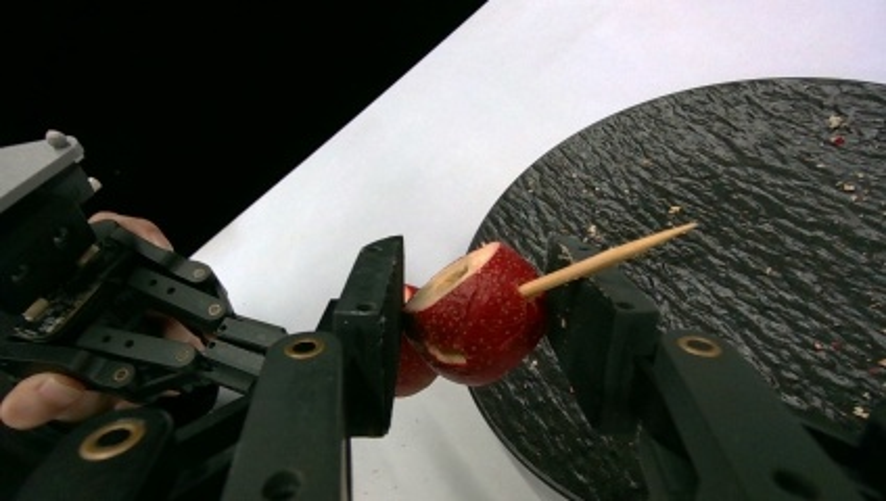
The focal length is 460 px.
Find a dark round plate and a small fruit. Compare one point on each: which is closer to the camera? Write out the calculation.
Dark round plate: at (749, 157), depth ≈ 20.3 cm
Small fruit: at (475, 326), depth ≈ 8.5 cm
Depths: 8.5 < 20.3
Answer: small fruit
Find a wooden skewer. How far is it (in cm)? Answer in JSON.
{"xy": [604, 259], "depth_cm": 8.3}
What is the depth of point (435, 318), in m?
0.088
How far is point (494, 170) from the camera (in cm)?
32.3
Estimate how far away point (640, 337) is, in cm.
7.1
